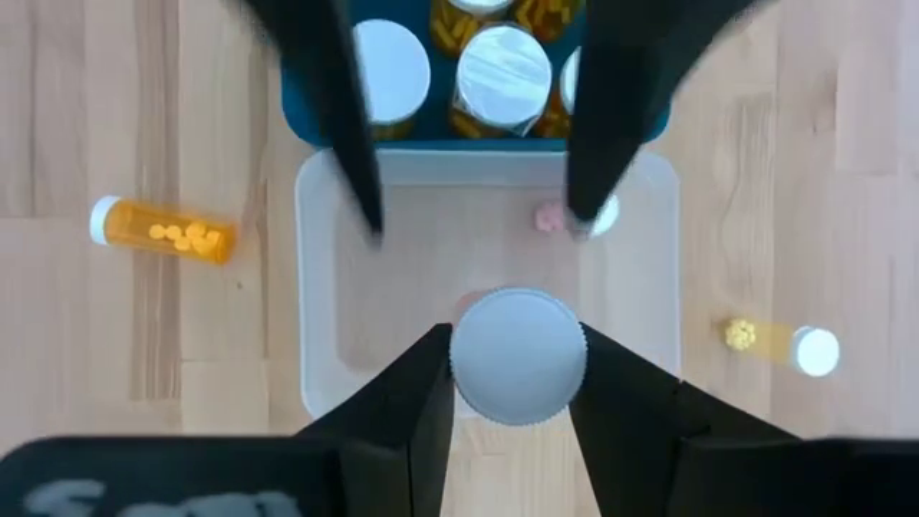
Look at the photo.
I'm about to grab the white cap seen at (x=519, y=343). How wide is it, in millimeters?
The white cap seen at (x=519, y=343): about 26 millimeters.
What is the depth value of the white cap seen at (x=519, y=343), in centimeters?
Around 8.7 centimeters.
